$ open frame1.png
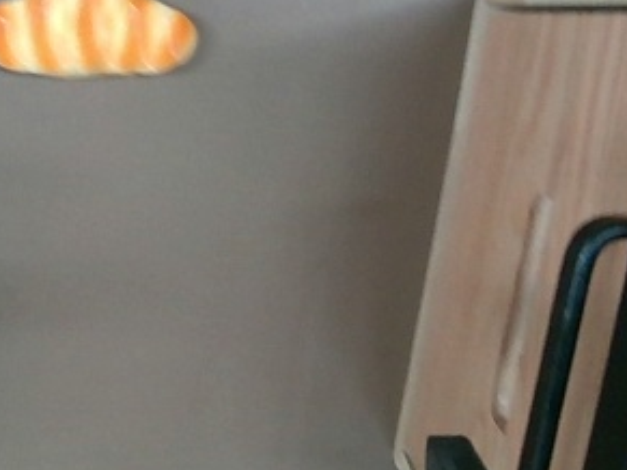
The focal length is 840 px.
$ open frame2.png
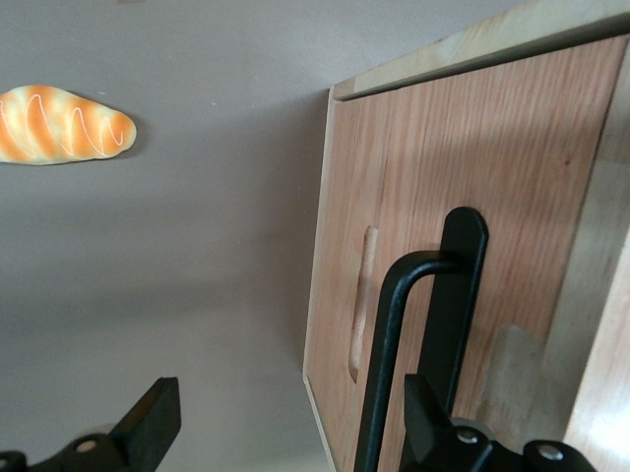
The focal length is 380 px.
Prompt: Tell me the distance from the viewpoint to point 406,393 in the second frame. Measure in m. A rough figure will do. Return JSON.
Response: {"answer_m": 0.14}

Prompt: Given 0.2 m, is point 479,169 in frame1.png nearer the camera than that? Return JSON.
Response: {"answer": false}

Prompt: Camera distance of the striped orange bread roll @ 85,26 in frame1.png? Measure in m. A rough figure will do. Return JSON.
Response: {"answer_m": 0.48}

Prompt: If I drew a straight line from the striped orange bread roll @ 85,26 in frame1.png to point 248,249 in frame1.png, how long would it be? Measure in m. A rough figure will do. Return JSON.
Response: {"answer_m": 0.18}

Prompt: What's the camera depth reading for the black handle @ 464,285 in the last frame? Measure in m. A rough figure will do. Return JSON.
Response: {"answer_m": 0.16}

